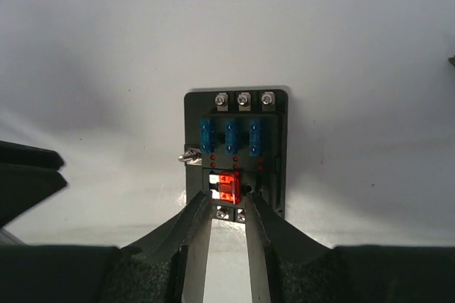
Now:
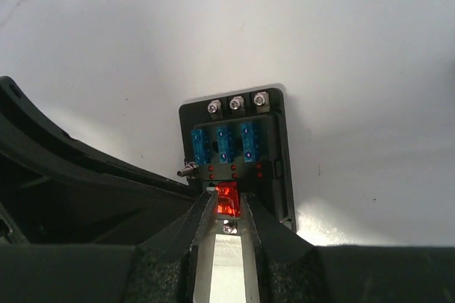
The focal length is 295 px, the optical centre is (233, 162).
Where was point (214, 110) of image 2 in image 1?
[220, 103]
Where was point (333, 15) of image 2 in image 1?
[338, 17]
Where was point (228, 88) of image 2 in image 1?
[236, 83]
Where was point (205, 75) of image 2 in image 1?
[212, 69]
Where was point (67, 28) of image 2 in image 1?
[66, 18]
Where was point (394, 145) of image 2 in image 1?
[391, 136]
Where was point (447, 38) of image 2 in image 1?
[439, 42]
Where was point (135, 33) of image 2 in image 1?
[140, 26]
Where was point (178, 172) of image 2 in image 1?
moved
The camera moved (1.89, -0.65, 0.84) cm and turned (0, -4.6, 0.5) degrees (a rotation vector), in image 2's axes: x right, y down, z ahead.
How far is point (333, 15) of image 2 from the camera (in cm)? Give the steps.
Match in image 1: (338, 17)
Lens distortion: small
With the camera's turn undone = (338, 17) rotated by (0, 4.6, -0.5) degrees = (364, 11)
Shift in x = 364 - 333 = 31 px
Pixels from centre = 364 - 233 = 131 px
Depth = (focal length × move right - pixels from centre × move ahead) / shift = (295 × 1.89 - 131 × 0.84) / 31 = (557.55 - 110.04) / 31 = 447.51 / 31 = 14.4 cm
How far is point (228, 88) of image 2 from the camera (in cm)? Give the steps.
Match in image 1: (236, 83)
Lens distortion: small
With the camera's turn undone = (236, 83) rotated by (0, 4.6, -0.5) degrees = (259, 83)
Shift in x = 259 - 228 = 31 px
Pixels from centre = 259 - 233 = 26 px
Depth = (focal length × move right - pixels from centre × move ahead) / shift = (295 × 1.89 - 26 × 0.84) / 31 = (557.55 - 21.84) / 31 = 535.71 / 31 = 17.3 cm
